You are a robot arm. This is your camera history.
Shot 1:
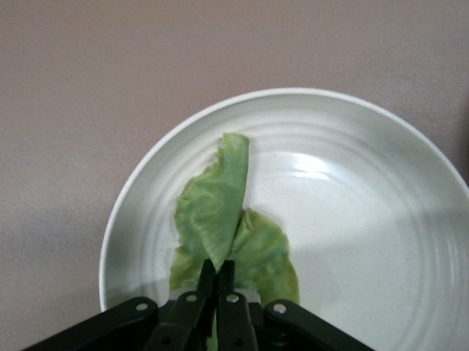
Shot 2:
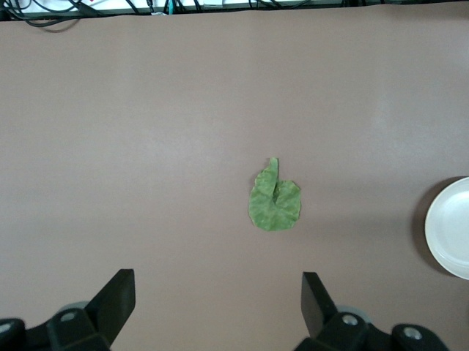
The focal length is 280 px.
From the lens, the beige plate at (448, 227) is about 53.7 cm away.
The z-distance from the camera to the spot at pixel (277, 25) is 56.1 cm.
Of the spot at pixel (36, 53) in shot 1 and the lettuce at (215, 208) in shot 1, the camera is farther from the spot at pixel (36, 53) in shot 1.
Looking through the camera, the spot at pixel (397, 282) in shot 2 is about 56.2 cm away.
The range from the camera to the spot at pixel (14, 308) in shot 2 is 63.1 cm.
